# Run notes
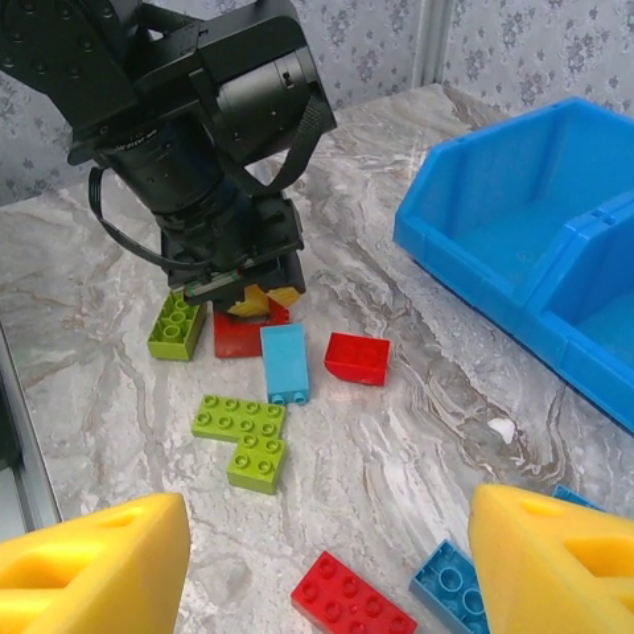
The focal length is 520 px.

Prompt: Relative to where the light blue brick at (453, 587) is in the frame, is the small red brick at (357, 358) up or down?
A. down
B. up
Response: B. up

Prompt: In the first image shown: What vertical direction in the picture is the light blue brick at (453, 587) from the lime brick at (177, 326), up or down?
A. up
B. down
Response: B. down

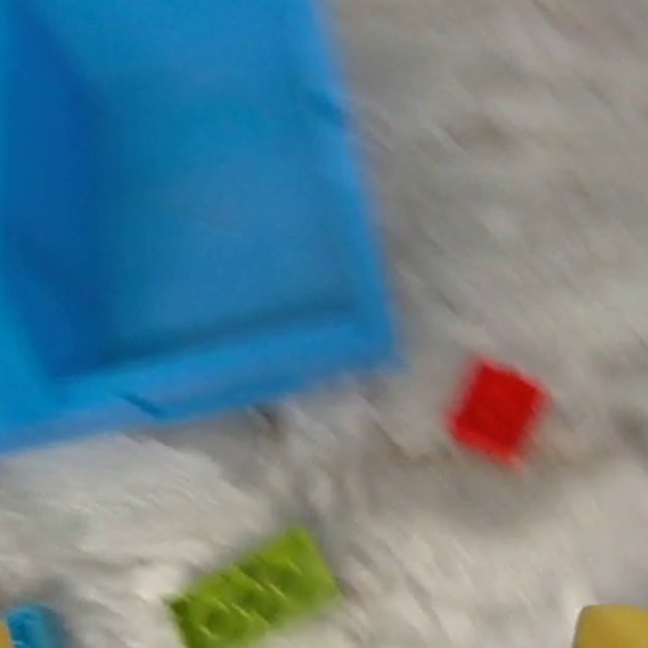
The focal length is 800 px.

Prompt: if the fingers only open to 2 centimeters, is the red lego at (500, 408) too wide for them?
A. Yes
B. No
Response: A. Yes

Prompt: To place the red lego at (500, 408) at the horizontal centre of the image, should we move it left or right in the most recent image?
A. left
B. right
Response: A. left

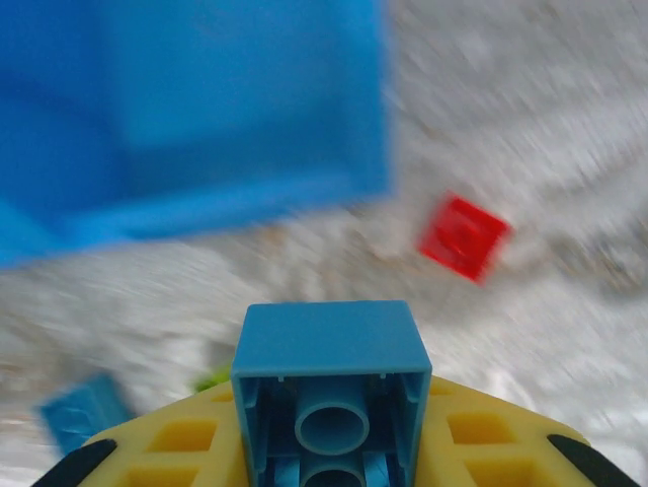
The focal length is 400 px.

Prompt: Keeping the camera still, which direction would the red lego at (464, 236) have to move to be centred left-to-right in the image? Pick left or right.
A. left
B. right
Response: A. left

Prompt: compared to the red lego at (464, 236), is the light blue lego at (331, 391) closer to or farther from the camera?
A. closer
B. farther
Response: A. closer

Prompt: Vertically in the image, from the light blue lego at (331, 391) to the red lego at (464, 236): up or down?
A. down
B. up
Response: B. up

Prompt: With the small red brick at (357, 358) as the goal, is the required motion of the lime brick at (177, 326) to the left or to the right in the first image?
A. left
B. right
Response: B. right

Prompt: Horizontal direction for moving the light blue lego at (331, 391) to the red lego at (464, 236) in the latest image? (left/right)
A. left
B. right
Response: B. right

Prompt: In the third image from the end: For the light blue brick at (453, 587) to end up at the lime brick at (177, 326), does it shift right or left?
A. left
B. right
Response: A. left

